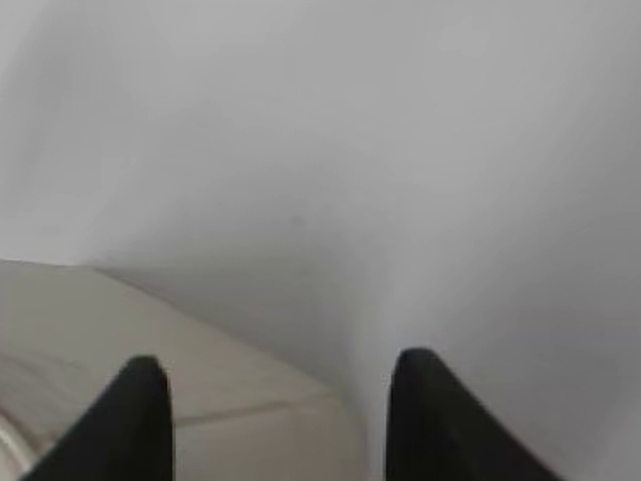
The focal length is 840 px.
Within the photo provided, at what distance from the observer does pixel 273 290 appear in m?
0.311

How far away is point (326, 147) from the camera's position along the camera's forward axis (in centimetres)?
30.8

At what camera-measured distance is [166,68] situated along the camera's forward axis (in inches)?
13.86

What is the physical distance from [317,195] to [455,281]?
0.203 ft

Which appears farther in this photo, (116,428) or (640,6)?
(640,6)

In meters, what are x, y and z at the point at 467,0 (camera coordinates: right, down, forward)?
(0.049, -0.080, 0.288)

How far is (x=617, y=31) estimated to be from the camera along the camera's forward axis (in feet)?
0.860

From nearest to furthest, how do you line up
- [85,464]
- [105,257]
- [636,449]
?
1. [85,464]
2. [636,449]
3. [105,257]

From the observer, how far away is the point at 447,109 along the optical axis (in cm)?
28.6

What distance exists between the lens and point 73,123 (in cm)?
37.5

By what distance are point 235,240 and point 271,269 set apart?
2.1 cm

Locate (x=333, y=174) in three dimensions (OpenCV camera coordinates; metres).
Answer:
(0.005, -0.024, 0.304)

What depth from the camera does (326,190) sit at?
305 mm

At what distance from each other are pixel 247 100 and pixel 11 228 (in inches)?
5.36

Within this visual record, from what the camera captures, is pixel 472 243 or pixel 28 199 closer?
pixel 472 243

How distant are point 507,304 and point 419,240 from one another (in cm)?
3.6

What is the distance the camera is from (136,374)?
108 mm

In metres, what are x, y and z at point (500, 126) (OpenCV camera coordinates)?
(0.058, -0.037, 0.276)

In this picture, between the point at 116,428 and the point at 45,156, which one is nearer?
the point at 116,428

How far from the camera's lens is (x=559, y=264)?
10.25 inches

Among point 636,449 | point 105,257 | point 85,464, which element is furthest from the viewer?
point 105,257

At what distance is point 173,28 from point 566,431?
0.728 ft

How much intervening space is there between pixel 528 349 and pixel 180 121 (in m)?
0.168
